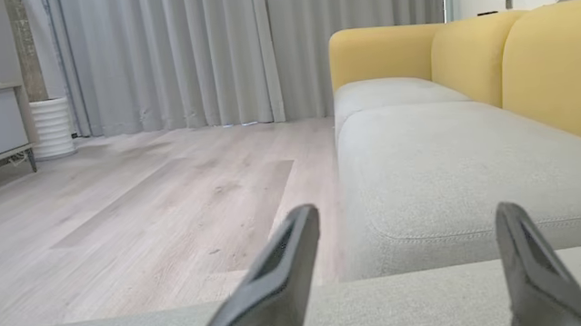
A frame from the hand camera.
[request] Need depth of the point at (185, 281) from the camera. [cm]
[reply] 130.0 centimetres
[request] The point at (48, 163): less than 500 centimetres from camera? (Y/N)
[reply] Y
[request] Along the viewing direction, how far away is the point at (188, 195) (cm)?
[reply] 207.9 centimetres
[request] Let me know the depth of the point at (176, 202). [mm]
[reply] 1998 millimetres
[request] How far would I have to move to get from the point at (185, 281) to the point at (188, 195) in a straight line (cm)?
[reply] 81.3 centimetres
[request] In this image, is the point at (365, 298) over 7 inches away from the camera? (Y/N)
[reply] Y
